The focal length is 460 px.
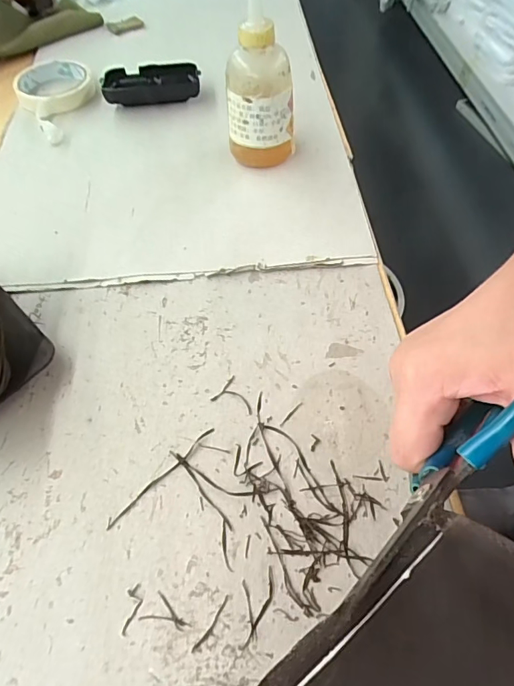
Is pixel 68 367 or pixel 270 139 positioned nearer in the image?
pixel 68 367

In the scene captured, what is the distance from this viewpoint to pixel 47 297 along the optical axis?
0.379 metres

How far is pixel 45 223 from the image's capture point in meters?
0.428

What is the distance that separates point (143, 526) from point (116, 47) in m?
0.643

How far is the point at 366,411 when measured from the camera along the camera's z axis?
12.29 inches

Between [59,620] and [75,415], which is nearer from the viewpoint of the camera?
[59,620]

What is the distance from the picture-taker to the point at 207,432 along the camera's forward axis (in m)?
0.309

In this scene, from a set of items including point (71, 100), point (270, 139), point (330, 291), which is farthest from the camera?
point (71, 100)

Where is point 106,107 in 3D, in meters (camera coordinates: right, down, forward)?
(-0.173, -0.269, 0.527)

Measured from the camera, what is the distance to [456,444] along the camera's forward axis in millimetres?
227

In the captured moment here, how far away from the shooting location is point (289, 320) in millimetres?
360

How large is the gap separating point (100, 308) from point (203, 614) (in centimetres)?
23.5

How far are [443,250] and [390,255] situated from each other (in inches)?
7.76

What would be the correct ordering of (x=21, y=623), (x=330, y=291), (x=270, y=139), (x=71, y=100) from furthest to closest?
(x=71, y=100) > (x=270, y=139) > (x=330, y=291) > (x=21, y=623)

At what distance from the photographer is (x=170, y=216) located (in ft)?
1.395

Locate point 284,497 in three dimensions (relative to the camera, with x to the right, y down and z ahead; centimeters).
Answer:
(1.7, 9.4, 28.2)

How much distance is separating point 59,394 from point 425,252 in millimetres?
1704

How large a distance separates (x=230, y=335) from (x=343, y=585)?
18.4cm

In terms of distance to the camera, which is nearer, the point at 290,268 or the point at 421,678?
the point at 421,678

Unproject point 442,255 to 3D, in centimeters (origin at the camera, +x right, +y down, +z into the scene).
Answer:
(71.3, -33.6, 177.6)

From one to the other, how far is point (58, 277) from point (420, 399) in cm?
31.0

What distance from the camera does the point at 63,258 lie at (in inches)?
15.73

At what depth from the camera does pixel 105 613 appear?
252 mm
